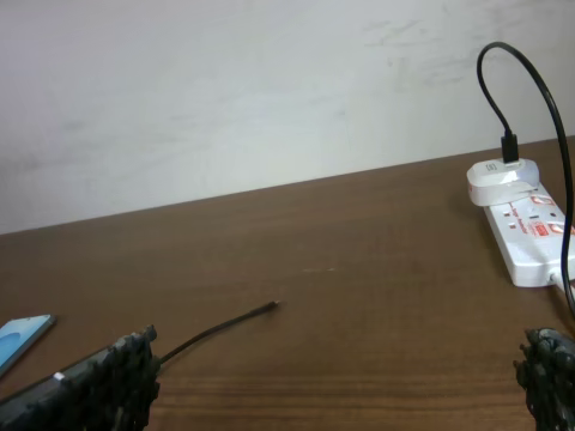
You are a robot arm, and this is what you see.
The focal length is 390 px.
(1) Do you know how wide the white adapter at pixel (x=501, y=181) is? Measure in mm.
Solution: The white adapter at pixel (x=501, y=181) has a width of 45 millimeters.
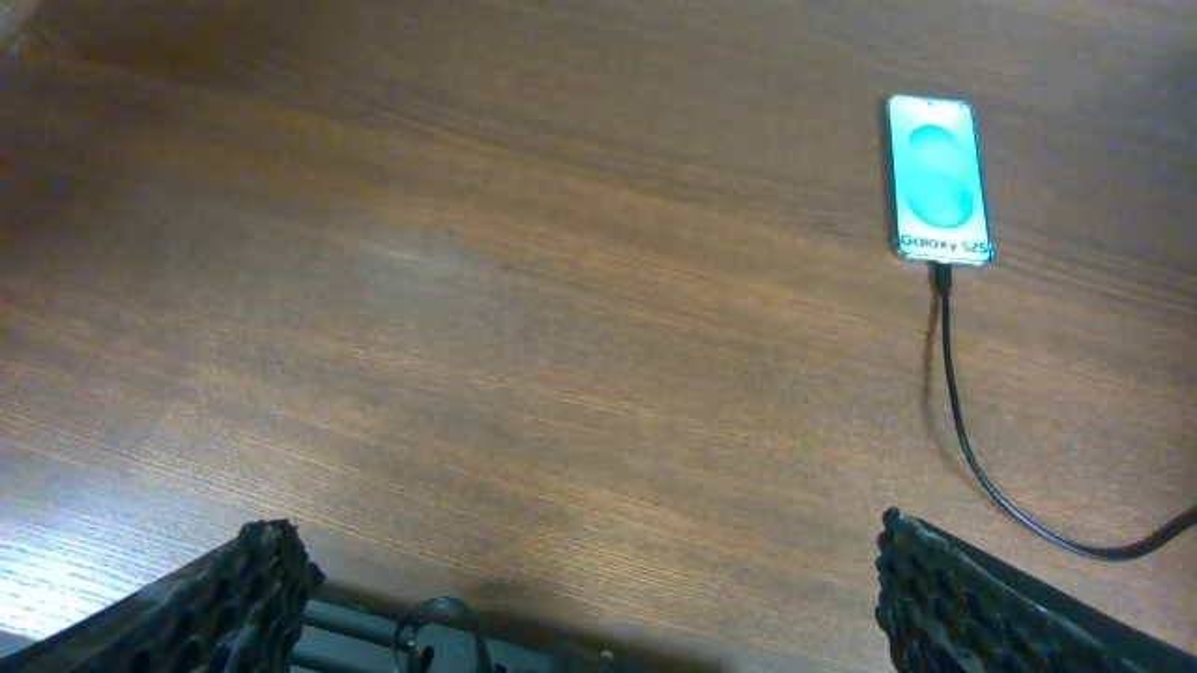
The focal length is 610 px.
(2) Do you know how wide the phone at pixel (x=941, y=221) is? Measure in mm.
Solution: The phone at pixel (x=941, y=221) has a width of 69 millimeters.
